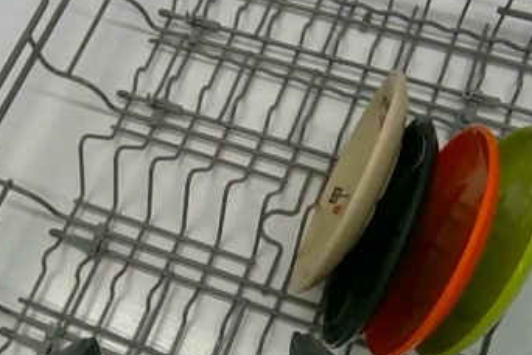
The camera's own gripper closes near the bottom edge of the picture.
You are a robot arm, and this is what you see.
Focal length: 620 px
Operator: The lime green plate at [529, 164], left or right of the fingertips, and how much?
Robot: right by 176 mm
Operator: Should the TCP slide left or right to align with the orange-red plate at [439, 263]?
Robot: right
Operator: Are the gripper fingertips closer than 90 mm to the black plate at [357, 284]?
Robot: no
Operator: What's the forward offset of the rack at [198, 61] from the fingertips along the tool axis?
Robot: roughly 380 mm
